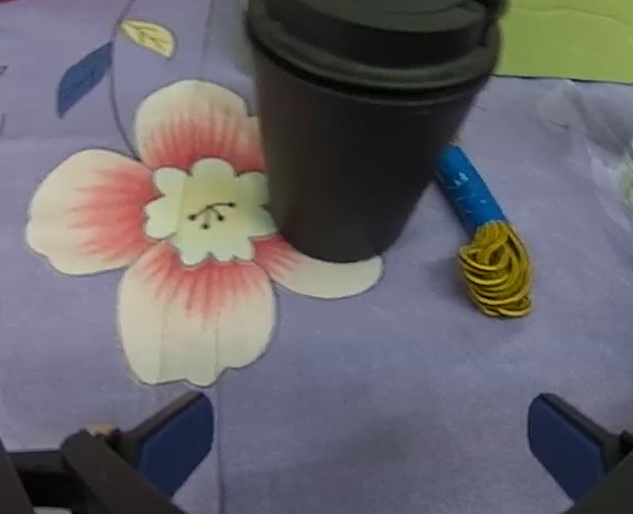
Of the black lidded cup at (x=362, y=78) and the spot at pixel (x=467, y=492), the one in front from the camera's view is the black lidded cup at (x=362, y=78).
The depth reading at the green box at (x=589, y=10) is 27.8 cm.
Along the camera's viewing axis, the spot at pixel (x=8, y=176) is 25.4 cm out.
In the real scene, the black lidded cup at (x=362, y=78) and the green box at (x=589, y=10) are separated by 21.4 cm, point to point.
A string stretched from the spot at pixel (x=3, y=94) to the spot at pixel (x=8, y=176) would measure 7.1 cm.
